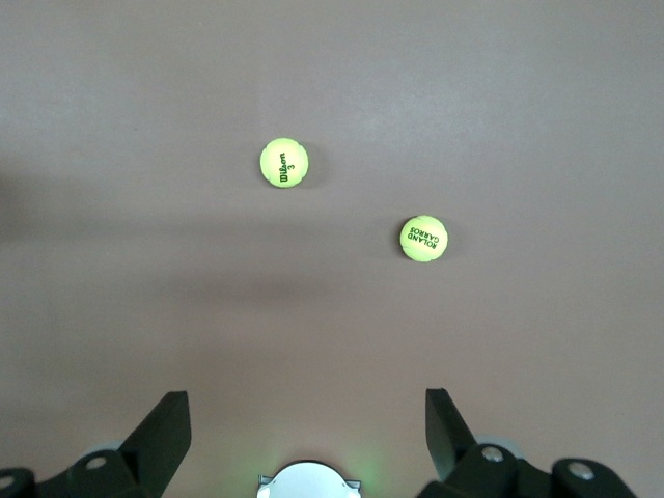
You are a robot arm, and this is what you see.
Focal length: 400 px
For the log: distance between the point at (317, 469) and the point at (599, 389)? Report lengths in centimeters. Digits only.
50.6
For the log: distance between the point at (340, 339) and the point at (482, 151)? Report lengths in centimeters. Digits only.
37.0
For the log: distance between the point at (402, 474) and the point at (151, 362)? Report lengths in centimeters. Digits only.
48.7
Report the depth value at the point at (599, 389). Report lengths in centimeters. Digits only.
68.0
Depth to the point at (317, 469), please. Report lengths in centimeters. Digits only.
71.0
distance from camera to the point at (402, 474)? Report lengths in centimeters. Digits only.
72.4
